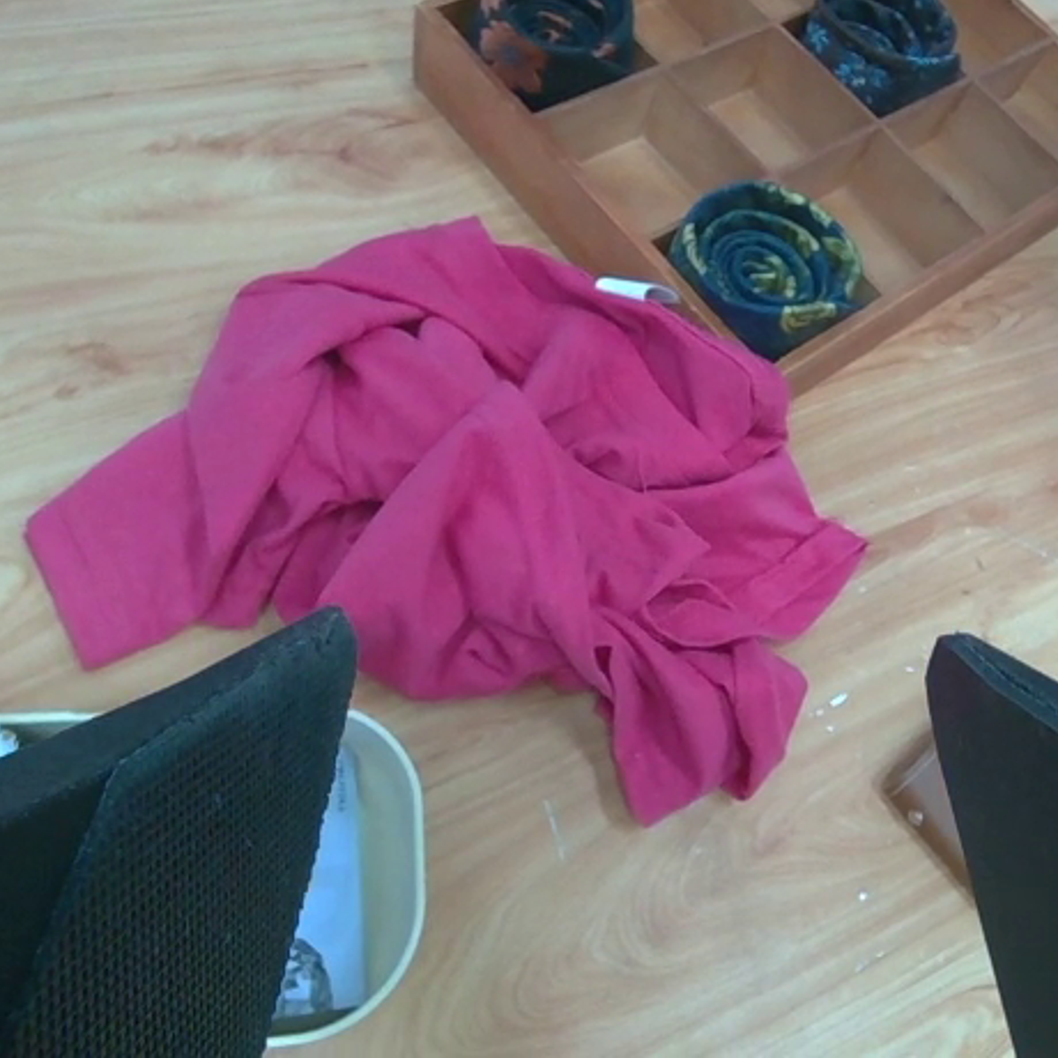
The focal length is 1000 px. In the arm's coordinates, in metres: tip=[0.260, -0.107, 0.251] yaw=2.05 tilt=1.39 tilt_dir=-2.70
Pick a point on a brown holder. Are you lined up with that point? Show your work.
Brown holder: at (622, 139)
Spot straight below the gripper: (500, 890)
Gap right in the picture: about 0.029 m
Gap up in the picture: about 0.371 m
Picture right, in the arm's axes = (cos(yaw), sin(yaw)) = (cos(2.05), sin(2.05)) = (-0.461, 0.887)
Picture up, in the arm's axes = (-sin(yaw), cos(yaw)) = (-0.887, -0.461)
Move = gap right * picture right + gap up * picture up = 0.029 * (-0.461, 0.887) + 0.371 * (-0.887, -0.461) = (-0.342, -0.145) m
Goal = tip + move = (0.260, -0.107) + (-0.342, -0.145) = (-0.082, -0.252) m
Distance to move = sqrt((-0.342)^2 + (-0.145)^2) = 0.371 m
Lined up (within 0.02 m)? 0.371 >= 0.02, so no
